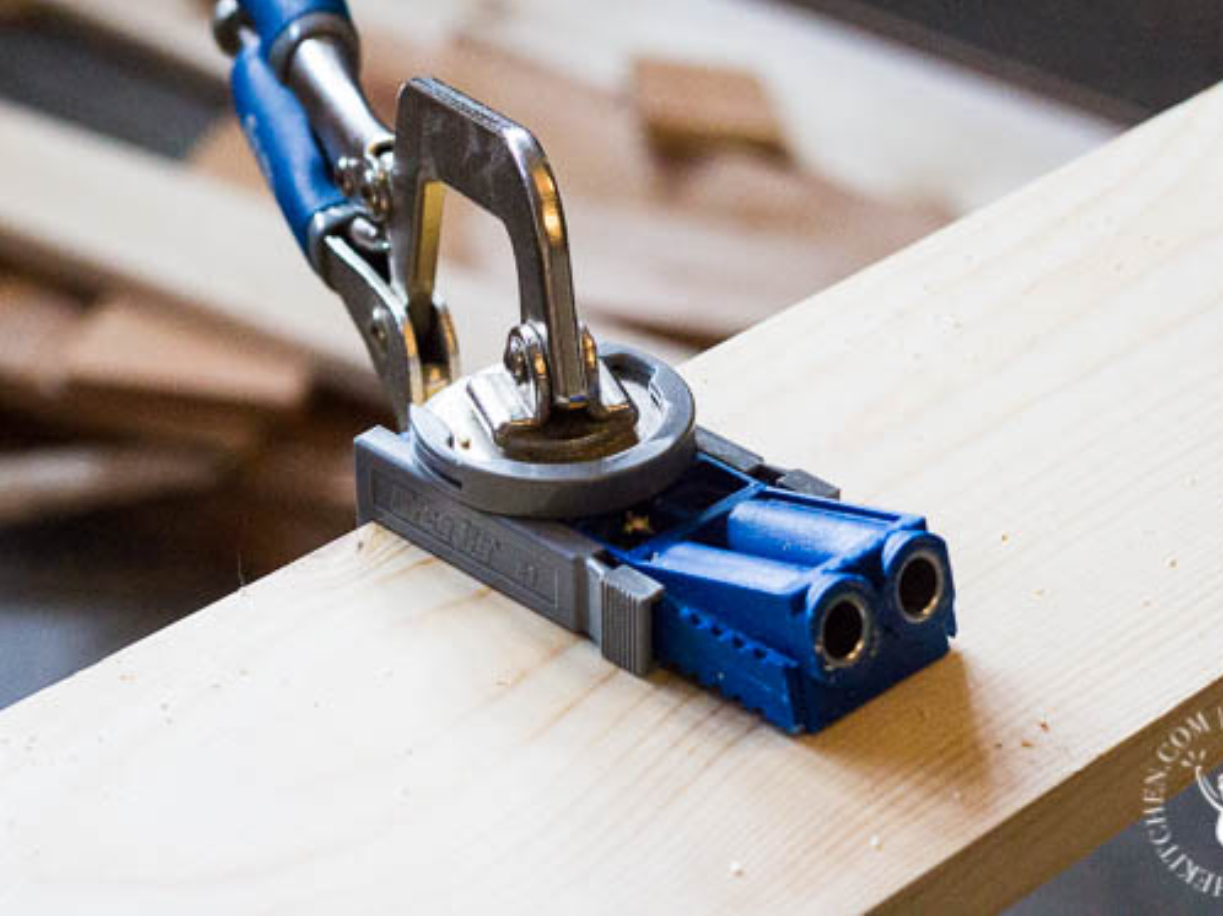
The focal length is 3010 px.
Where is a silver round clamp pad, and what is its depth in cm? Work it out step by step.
Location: (563, 477)
Edge pixels: (418, 462), (693, 433)
Size in pixels = √((693 - 418)² + (462 - 433)²) = 277 px
Actual size ≈ 4.6 cm
Depth = focal length × actual size / size in pixels = 3010 × 4.6 / 277 = 50.0 cm
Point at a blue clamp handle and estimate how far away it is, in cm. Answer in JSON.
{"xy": [273, 6], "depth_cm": 58.2}
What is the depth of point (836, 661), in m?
0.473
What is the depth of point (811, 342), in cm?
55.7
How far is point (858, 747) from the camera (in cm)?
47.5
